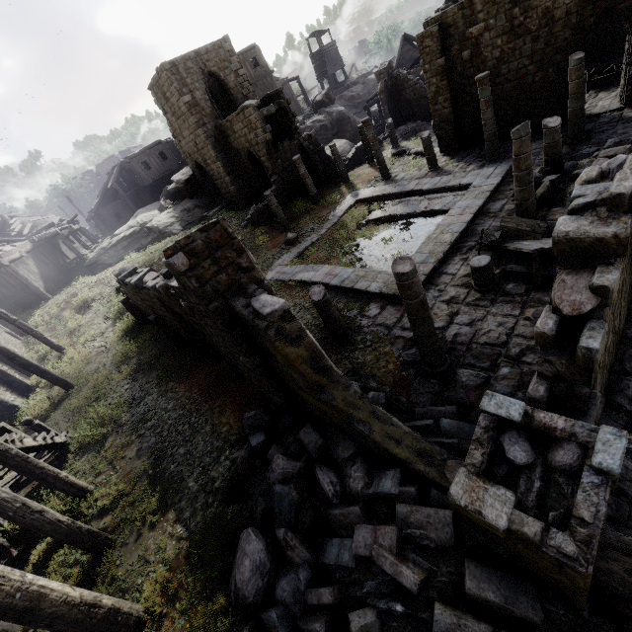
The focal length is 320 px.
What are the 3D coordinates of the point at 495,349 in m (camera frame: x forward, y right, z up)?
(8.09, 4.59, -0.85)

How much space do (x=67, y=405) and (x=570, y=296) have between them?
59.1 ft

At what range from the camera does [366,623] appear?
443cm

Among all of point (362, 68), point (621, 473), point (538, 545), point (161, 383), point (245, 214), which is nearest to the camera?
point (538, 545)

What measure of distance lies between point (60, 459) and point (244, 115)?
2139 cm

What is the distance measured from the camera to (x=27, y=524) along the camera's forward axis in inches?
264

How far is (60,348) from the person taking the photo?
733 inches

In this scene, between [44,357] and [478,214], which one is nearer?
[478,214]

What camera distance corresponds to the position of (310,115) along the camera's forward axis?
38.2 m

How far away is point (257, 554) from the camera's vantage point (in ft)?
19.5

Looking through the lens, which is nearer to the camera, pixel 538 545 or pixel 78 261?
pixel 538 545

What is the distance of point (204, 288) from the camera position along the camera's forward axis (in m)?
5.79

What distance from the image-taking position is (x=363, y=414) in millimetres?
6219

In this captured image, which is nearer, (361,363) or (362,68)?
(361,363)

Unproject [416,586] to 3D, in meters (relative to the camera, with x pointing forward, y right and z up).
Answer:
(4.40, 1.40, -3.76)

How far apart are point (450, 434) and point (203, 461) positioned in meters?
6.64

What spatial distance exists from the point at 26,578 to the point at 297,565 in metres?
4.36

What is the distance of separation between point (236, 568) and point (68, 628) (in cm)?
276

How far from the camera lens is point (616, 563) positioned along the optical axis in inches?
151

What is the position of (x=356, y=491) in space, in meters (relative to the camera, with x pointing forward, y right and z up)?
(5.90, 0.76, -3.27)

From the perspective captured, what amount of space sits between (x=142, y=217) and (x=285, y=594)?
32.6m

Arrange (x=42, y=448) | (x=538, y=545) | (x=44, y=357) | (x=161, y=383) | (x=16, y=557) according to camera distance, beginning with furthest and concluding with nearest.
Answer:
1. (x=44, y=357)
2. (x=161, y=383)
3. (x=42, y=448)
4. (x=16, y=557)
5. (x=538, y=545)

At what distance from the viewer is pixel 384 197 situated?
19.1m
